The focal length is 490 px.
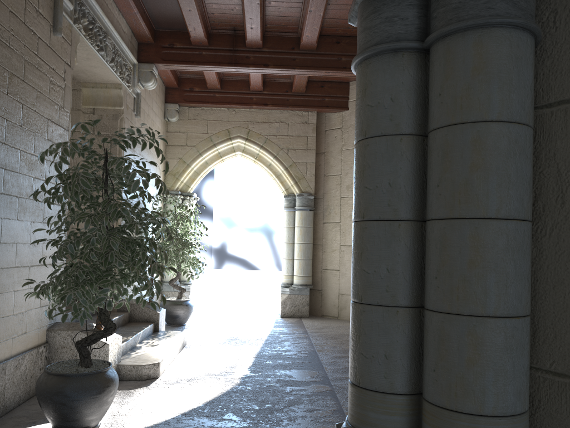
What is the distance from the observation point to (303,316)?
695 cm

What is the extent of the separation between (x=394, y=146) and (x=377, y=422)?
75 centimetres

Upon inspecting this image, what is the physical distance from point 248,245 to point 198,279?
15.0 feet

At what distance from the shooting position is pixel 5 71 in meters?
2.69

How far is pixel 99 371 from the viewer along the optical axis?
2528mm

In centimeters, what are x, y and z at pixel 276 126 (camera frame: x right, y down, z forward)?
(-11, -157, 702)

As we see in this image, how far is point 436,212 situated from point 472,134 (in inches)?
8.2

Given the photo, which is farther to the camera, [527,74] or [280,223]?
[280,223]

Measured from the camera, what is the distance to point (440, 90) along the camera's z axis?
1.25 meters

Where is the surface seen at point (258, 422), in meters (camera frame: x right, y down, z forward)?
(-0.15, 1.03, 2.75)

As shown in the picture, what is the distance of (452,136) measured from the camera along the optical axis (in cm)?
121

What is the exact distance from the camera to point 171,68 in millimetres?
5505

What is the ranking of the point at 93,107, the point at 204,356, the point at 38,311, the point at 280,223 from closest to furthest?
the point at 38,311 → the point at 204,356 → the point at 93,107 → the point at 280,223

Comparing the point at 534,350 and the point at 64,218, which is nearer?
the point at 534,350

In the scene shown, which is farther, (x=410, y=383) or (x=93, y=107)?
(x=93, y=107)

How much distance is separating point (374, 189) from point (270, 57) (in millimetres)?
4470

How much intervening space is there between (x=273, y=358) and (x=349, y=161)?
3.46m

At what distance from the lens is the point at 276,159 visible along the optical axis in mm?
7007

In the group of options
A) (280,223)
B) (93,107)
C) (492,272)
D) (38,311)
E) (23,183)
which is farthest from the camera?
(280,223)

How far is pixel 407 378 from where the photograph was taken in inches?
51.7

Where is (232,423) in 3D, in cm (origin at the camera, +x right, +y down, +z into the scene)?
(-29, 103, 272)

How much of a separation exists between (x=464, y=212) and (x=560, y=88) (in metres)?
0.42

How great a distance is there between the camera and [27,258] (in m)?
3.00
